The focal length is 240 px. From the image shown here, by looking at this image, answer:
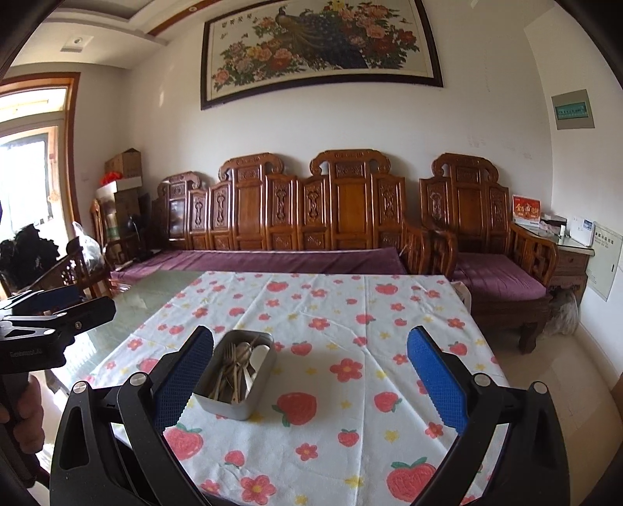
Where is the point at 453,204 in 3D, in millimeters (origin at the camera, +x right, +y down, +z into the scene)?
(932, -383, 1335)

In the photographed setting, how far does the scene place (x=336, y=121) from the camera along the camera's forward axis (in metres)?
1.40

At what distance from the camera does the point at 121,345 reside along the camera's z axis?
1.734 feet

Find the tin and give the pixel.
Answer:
[234, 401]

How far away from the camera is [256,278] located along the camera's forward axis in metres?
0.95

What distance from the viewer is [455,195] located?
1321mm

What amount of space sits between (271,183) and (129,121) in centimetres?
191.8

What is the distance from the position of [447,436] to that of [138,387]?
44.6 cm

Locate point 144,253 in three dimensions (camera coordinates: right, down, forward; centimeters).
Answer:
(-142.2, -7.9, 170.8)

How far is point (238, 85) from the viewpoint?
4.580 ft

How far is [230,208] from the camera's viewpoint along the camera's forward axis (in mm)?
1685

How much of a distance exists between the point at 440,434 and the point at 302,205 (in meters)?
1.47

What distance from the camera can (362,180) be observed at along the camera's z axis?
4.770 feet

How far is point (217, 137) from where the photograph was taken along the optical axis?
1596 mm

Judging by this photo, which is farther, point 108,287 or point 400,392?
point 108,287

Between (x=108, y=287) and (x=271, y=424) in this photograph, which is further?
(x=108, y=287)

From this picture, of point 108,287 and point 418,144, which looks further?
point 108,287

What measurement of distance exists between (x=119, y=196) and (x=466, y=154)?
2.77 m
